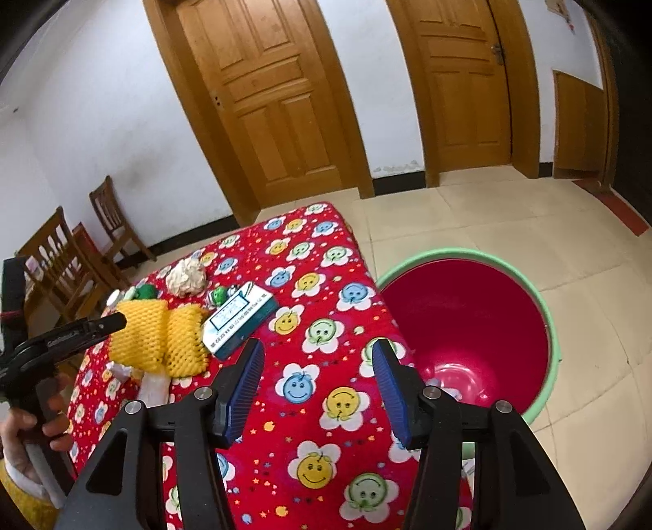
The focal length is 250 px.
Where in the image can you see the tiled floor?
(550,245)

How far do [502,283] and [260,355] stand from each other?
0.970 feet

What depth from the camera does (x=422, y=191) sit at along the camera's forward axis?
1.456m

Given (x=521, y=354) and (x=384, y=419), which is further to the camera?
(x=521, y=354)

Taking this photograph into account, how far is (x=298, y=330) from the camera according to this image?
23.9 centimetres

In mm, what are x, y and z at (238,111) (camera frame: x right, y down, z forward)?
(-548, -1123, 1361)

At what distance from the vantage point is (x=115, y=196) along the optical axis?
1.534 meters

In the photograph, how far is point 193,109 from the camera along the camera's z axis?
1151 mm

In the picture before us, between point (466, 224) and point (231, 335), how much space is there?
1.269 metres

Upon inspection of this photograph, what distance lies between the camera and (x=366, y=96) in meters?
1.102

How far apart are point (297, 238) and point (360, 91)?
4.030 ft

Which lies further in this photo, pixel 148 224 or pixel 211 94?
pixel 148 224

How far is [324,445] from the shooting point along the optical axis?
153 mm

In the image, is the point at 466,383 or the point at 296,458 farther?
the point at 466,383

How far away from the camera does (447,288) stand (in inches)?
12.41

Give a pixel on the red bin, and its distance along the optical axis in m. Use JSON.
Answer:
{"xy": [469, 326], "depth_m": 0.334}

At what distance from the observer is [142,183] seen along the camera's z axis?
1.486m

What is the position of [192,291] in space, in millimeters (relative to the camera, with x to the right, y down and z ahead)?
(-183, 18, 327)

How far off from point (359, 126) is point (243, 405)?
58.90 inches
